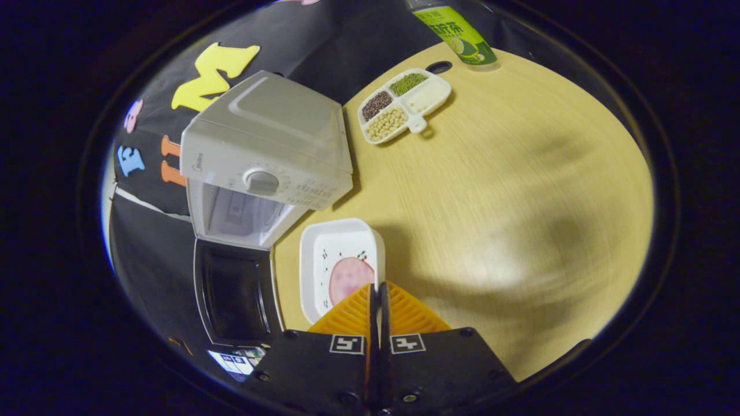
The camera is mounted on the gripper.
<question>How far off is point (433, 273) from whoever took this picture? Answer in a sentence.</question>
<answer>The depth of point (433, 273) is 16.1 cm.</answer>
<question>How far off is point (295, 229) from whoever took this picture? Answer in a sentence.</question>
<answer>The depth of point (295, 229) is 40.8 cm.</answer>
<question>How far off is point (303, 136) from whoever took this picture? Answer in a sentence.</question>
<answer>The depth of point (303, 136) is 21.9 cm.</answer>
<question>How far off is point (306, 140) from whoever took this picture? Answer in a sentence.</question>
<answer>The depth of point (306, 140) is 21.8 cm.</answer>
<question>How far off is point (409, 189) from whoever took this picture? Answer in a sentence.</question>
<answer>The depth of point (409, 189) is 20.5 cm.</answer>
